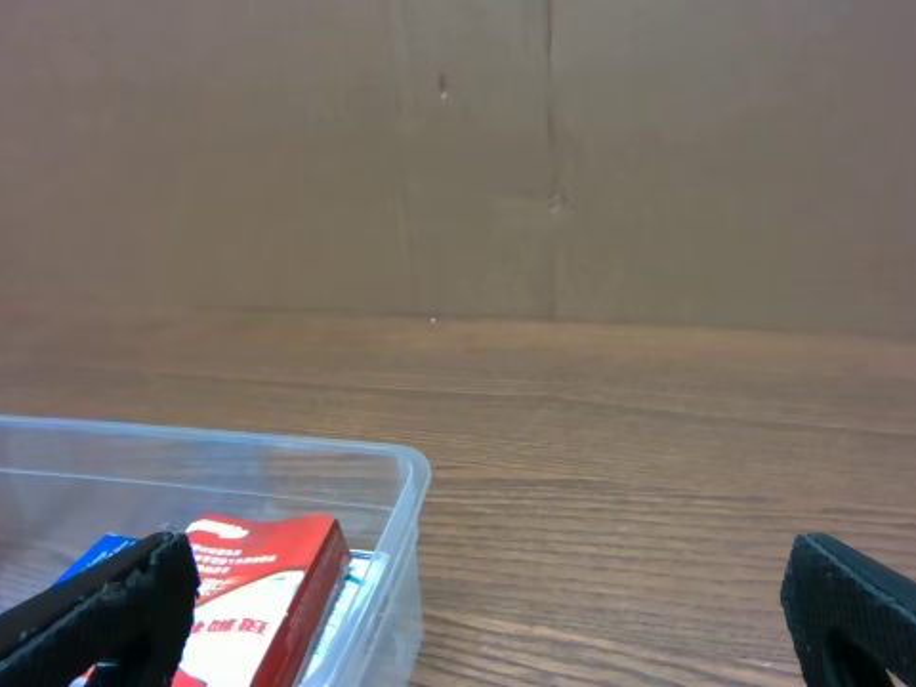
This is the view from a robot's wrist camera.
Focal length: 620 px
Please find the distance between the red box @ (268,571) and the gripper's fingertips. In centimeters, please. About 18.6 centimeters straight-line.
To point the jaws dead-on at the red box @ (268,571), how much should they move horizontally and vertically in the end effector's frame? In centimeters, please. The gripper should go 8.7 centimeters to the left and 11.7 centimeters down.
